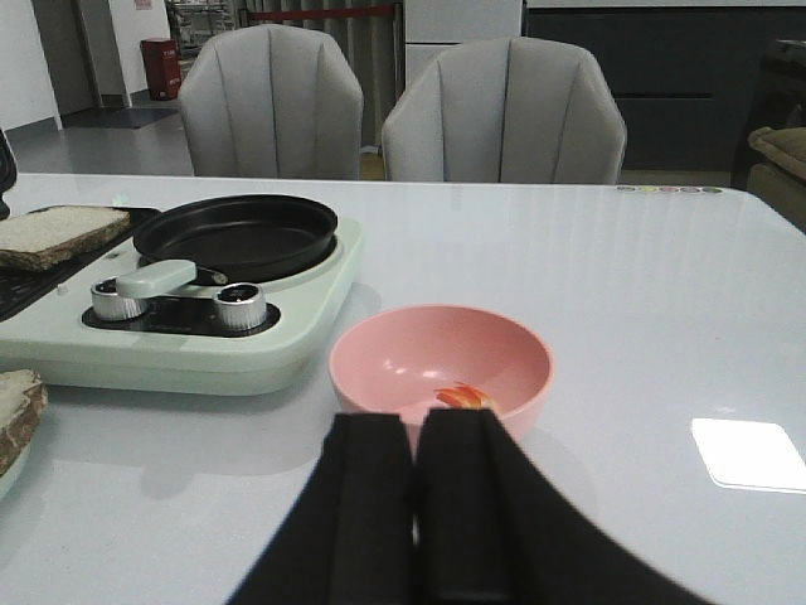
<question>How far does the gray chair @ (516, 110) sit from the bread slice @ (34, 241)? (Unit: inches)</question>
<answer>Approximately 39.2 in.</answer>
